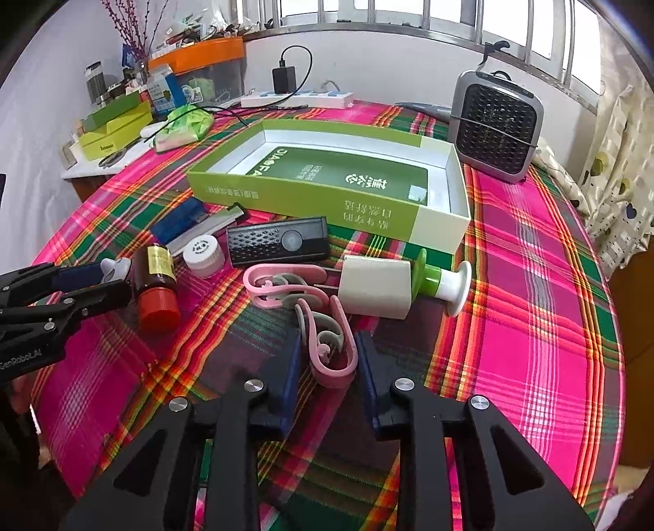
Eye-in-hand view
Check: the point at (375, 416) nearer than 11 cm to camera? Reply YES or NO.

YES

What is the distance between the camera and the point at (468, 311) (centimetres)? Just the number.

14.1

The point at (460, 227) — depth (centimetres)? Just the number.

15.0

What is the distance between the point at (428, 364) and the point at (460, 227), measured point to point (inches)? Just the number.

3.6

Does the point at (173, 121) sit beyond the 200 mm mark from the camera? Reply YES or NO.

YES

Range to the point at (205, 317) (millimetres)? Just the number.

142

